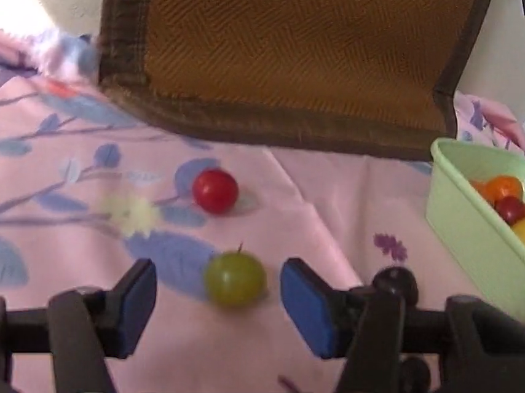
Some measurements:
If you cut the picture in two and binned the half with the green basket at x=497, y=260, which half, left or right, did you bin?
right
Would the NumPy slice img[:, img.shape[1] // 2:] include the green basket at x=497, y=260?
yes
